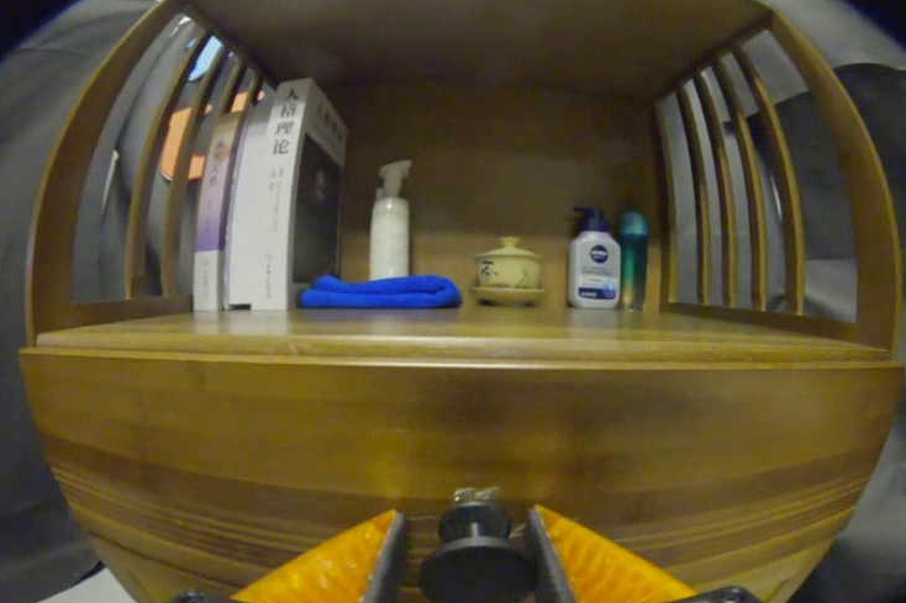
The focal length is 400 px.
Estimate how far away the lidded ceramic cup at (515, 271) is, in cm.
42.5
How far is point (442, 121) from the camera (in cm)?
43.3
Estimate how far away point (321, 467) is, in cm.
13.9
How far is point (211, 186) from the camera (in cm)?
28.7
